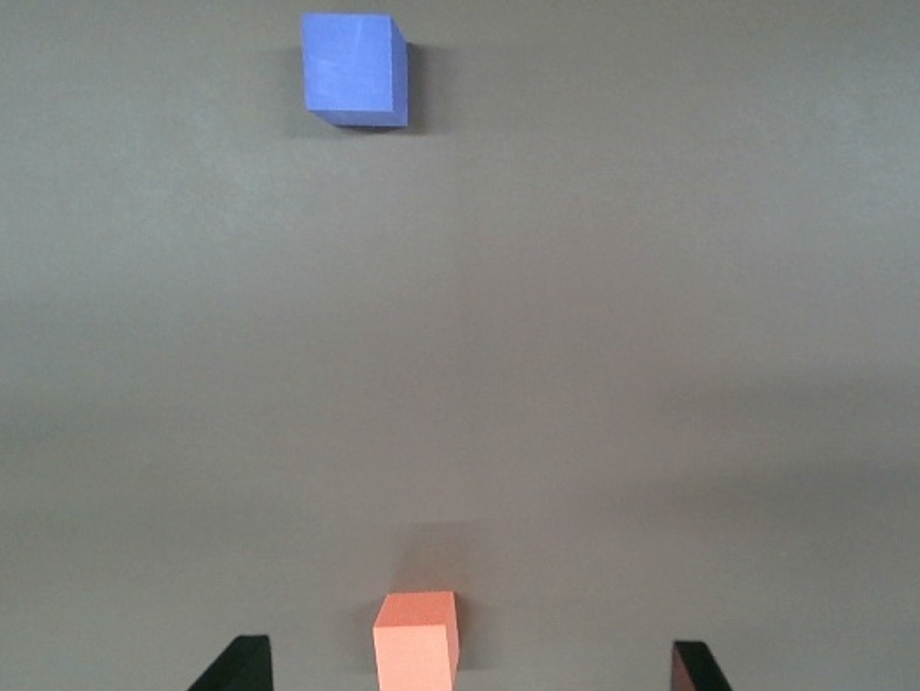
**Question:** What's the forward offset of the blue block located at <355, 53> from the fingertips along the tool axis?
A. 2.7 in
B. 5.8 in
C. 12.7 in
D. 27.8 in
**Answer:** C

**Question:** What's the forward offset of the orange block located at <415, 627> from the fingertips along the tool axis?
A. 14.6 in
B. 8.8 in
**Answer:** A

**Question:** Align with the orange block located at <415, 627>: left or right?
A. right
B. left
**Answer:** B

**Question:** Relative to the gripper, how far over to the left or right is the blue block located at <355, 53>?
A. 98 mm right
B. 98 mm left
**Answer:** B

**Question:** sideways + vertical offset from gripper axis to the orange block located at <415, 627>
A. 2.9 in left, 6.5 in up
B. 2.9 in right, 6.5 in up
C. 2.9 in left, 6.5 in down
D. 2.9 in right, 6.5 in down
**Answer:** C

